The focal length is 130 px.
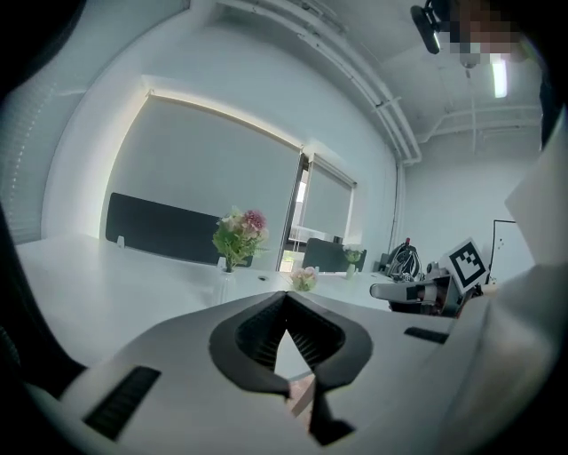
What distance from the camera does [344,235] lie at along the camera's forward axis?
145.1cm

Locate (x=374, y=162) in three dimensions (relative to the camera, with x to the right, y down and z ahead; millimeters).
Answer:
(1166, -829, 1416)

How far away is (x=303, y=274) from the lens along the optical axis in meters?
0.65

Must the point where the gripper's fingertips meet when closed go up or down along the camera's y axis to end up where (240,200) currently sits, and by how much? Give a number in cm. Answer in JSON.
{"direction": "up", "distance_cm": 22.6}

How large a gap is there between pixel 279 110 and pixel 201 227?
2.973 feet

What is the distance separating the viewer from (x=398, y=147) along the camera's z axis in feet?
5.27

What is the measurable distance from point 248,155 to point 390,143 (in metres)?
2.35

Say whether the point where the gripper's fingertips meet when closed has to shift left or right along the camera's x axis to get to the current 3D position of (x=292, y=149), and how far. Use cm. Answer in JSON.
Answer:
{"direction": "right", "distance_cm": 6.4}

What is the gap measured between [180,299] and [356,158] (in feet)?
5.42

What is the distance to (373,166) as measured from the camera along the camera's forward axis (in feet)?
4.55

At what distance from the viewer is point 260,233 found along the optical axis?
0.37 metres

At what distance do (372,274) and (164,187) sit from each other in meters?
1.94

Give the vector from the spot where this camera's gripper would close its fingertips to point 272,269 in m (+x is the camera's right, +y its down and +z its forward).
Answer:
(-0.094, 0.266, 0.866)

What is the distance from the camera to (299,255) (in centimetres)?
121.0

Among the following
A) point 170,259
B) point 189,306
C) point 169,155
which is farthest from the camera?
point 169,155

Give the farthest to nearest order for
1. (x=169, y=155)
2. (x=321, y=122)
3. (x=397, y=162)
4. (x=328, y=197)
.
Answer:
(x=397, y=162) > (x=328, y=197) > (x=321, y=122) > (x=169, y=155)

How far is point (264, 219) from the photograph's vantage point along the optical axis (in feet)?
1.18

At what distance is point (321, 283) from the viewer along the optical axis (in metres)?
0.76

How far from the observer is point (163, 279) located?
0.35 meters

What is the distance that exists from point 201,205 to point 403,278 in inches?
68.08

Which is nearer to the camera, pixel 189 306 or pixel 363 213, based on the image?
pixel 189 306

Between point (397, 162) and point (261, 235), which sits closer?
point (261, 235)

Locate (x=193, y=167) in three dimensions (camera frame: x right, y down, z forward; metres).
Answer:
(-0.537, -0.355, 0.670)

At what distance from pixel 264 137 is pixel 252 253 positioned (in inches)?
34.91

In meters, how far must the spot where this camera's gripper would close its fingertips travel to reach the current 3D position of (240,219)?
0.27

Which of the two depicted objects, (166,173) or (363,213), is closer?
(166,173)

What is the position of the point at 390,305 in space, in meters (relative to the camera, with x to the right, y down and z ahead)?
(0.195, 0.142, 0.184)
